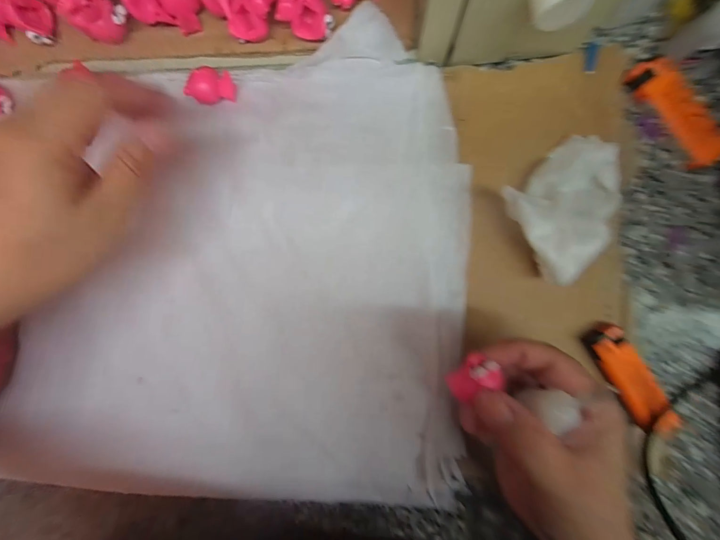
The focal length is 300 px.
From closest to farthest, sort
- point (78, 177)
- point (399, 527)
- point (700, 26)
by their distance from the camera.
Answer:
1. point (78, 177)
2. point (700, 26)
3. point (399, 527)

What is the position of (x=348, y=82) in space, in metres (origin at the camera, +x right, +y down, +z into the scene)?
(-0.008, -0.128, 0.209)

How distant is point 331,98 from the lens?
0.212 metres

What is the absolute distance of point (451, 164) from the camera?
211 mm

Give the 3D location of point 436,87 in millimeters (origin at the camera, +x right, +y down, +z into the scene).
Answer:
(53, -126, 210)

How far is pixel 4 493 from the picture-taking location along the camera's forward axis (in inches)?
11.19

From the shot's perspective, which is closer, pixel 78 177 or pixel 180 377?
pixel 78 177

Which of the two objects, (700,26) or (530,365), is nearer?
(530,365)

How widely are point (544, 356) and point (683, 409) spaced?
0.165 m

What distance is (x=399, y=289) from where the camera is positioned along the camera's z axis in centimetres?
22.2

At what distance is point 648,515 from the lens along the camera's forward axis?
23.4 cm

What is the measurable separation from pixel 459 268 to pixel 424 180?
66 mm

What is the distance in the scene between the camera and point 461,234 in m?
0.212

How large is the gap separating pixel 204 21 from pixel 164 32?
34 millimetres

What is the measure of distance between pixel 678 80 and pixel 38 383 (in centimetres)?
54.4

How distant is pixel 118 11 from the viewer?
0.211 meters

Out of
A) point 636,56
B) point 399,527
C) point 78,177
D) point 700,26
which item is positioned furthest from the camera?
point 399,527

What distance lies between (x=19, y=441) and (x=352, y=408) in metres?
0.309

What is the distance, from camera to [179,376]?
25.0 cm

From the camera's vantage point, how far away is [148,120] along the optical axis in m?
0.160

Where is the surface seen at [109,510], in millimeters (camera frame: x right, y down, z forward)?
(-223, 214, 271)

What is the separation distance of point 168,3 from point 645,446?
45.3 centimetres

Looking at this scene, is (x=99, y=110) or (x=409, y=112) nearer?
(x=99, y=110)
